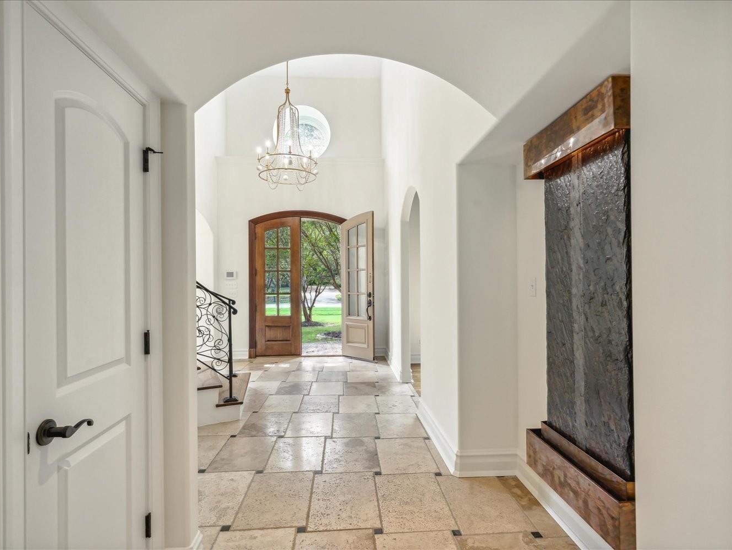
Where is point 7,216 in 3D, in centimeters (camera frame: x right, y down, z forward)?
(-87, -14, 107)

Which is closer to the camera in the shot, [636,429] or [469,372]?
[636,429]

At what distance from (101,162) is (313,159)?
14.4 feet

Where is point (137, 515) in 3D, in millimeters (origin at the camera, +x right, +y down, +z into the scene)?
(-904, 948, 1739)

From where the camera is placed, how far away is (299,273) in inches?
284

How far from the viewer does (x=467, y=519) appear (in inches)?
92.0

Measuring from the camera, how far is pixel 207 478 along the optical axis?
2.87 meters

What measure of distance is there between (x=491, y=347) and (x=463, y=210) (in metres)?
0.91

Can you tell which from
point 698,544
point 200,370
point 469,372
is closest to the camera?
point 698,544

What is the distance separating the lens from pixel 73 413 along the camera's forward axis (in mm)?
1364

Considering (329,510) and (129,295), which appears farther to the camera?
(329,510)

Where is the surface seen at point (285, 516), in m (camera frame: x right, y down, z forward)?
(-0.44, 1.32, 2.40)

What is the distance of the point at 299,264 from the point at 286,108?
8.00 ft

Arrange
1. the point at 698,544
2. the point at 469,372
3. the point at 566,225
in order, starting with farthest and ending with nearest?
the point at 469,372 → the point at 566,225 → the point at 698,544

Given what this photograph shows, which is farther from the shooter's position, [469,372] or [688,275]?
[469,372]

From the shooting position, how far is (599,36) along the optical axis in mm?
1306

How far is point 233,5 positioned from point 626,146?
150cm

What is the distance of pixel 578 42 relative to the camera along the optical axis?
1342mm

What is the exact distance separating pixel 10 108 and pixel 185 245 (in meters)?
0.92

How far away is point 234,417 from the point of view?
404cm

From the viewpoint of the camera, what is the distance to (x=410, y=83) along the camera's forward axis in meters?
4.75

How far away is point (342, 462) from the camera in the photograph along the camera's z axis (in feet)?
10.1

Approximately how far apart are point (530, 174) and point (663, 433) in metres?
1.56
